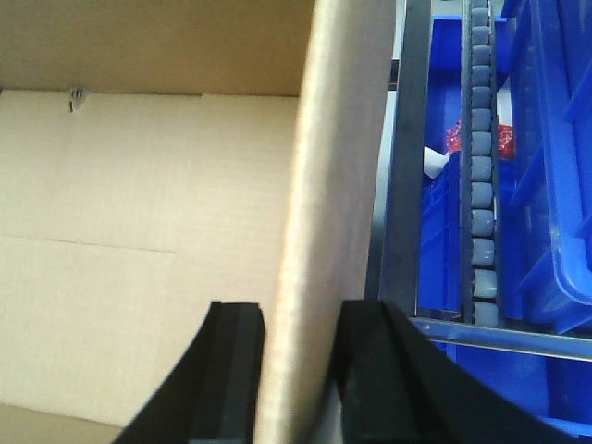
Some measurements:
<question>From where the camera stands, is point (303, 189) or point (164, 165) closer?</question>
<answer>point (303, 189)</answer>
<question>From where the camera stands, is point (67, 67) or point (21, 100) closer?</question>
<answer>point (67, 67)</answer>
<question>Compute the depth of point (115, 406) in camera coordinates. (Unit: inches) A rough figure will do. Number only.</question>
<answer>12</answer>
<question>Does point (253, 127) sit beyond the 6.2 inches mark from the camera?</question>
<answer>yep</answer>
